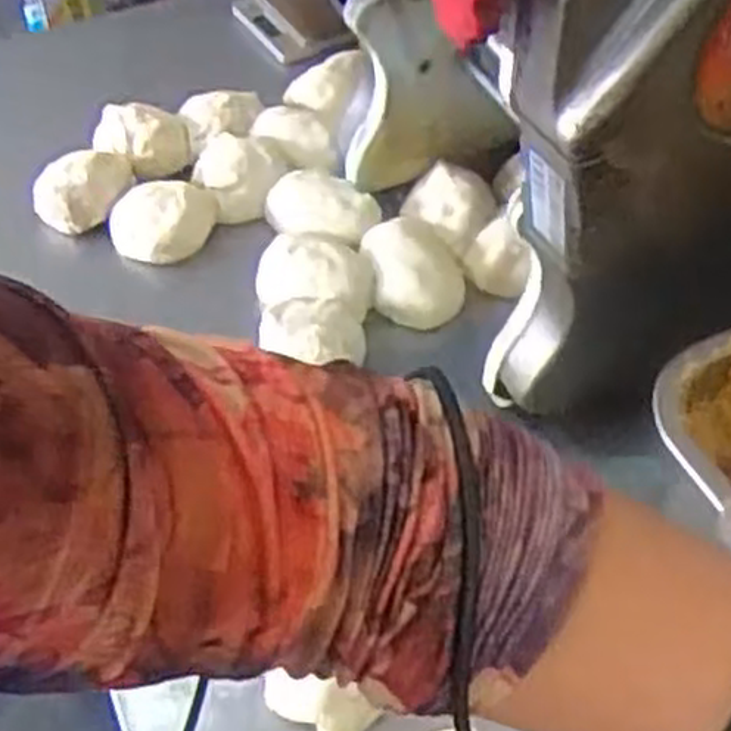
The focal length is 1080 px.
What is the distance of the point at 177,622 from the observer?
28.2 centimetres

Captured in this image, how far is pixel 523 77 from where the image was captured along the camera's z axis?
0.491 metres

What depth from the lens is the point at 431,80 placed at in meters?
0.761

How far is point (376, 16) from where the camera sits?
28.19 inches

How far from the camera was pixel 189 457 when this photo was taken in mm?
276

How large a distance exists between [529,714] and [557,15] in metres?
0.291

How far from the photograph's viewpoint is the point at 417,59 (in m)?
0.744

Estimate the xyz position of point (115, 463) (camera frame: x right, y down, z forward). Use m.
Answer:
(-0.061, 0.024, 0.264)

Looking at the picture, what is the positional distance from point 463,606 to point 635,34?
0.903ft

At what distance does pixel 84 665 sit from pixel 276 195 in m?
0.558

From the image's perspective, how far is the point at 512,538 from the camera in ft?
1.017

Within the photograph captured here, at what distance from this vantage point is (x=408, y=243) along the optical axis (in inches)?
29.62

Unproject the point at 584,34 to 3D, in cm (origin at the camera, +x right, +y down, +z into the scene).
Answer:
(9.4, -14.1, 46.5)

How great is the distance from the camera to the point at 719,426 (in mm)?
568

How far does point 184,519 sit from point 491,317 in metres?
0.491

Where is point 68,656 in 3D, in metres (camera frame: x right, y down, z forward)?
(-0.076, 0.075, 0.276)
